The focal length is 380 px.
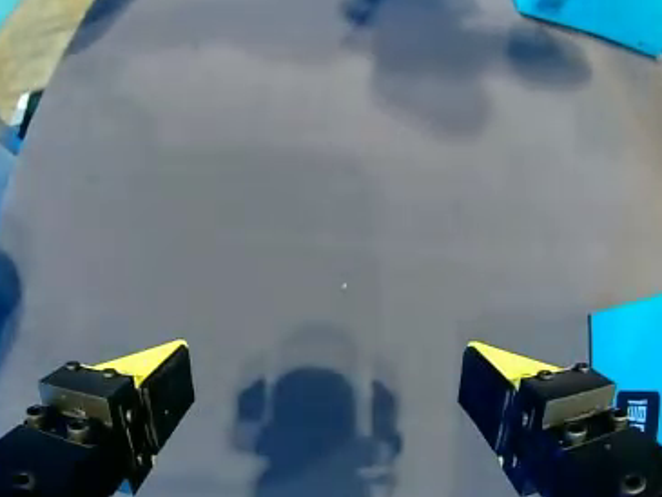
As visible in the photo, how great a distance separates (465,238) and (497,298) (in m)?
0.06

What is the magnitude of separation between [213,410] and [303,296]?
0.411 ft

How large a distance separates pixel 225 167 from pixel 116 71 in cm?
21.3

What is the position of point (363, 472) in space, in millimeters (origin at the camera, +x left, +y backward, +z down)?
(-27, -278, 187)

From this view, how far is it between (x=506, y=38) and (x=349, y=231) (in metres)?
0.34

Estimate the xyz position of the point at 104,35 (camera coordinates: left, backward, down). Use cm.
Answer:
(31.1, -39.1, -28.1)

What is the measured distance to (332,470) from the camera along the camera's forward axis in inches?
10.96

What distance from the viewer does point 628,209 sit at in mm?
343

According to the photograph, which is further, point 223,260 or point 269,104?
point 269,104

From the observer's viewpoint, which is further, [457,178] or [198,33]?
[198,33]

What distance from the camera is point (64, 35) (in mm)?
1359

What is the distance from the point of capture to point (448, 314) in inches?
12.33

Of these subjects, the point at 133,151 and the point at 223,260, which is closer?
the point at 223,260

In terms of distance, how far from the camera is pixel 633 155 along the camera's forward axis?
0.36 metres

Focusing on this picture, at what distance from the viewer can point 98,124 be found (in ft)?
1.16

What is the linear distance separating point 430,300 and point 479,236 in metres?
0.08

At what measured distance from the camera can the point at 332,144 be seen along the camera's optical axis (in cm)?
35.1

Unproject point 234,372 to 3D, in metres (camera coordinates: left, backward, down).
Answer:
(0.078, -0.297, 0.104)

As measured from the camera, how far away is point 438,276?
32.1cm

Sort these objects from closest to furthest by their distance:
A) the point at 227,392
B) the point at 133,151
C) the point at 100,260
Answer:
the point at 227,392 → the point at 100,260 → the point at 133,151

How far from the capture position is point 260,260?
322mm

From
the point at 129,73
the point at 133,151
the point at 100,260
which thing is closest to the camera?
the point at 100,260

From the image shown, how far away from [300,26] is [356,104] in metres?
0.13
